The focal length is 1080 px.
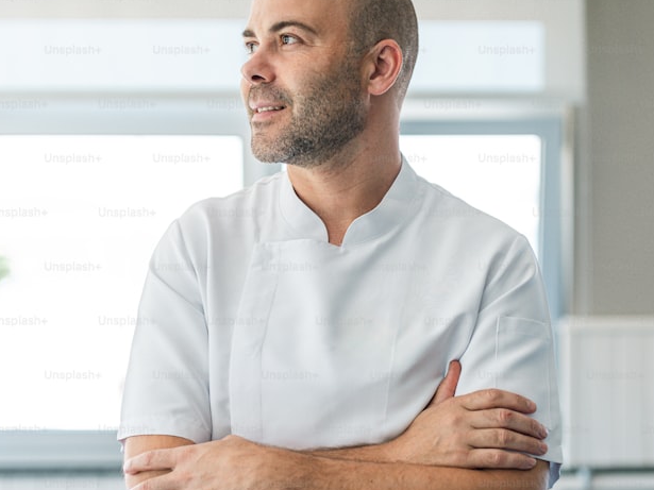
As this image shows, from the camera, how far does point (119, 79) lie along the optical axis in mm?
3392

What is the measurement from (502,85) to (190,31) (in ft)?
3.25

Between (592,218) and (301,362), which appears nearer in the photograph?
(301,362)

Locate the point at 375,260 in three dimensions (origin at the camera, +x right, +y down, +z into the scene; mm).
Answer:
(58, 19, 1295)

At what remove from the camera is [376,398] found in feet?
4.08

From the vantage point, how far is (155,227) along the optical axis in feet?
11.5

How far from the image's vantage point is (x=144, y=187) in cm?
350

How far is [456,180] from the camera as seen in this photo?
3.52 meters

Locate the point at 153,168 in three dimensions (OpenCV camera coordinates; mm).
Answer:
(-556, -245, 3492)

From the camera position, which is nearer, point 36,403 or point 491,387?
point 491,387

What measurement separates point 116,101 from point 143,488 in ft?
7.68

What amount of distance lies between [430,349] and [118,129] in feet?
7.93

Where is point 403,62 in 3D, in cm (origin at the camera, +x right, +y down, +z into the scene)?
(9, -22, 129)

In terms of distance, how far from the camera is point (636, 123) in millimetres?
3503

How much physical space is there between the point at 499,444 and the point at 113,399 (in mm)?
2499

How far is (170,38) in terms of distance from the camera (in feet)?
11.1

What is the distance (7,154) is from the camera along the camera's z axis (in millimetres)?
3456

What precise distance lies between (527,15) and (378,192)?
2270 mm

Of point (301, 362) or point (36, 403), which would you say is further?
point (36, 403)

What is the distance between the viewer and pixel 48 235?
137 inches

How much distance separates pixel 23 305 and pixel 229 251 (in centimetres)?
233
